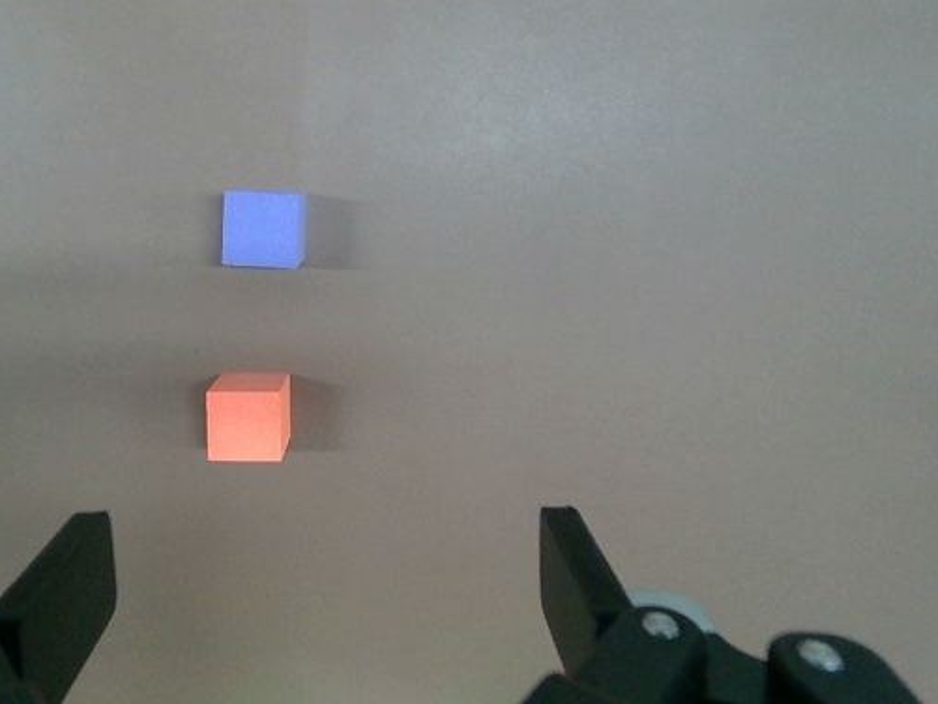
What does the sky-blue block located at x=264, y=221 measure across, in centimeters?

6.5 cm, roughly.

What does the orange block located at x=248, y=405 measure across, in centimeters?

6.9 cm, roughly.

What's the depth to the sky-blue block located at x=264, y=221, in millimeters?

Approximately 580 mm.

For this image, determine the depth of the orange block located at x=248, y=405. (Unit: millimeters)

That's 600 mm.

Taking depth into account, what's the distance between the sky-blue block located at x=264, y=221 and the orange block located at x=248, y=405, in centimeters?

The distance is about 15.3 cm.

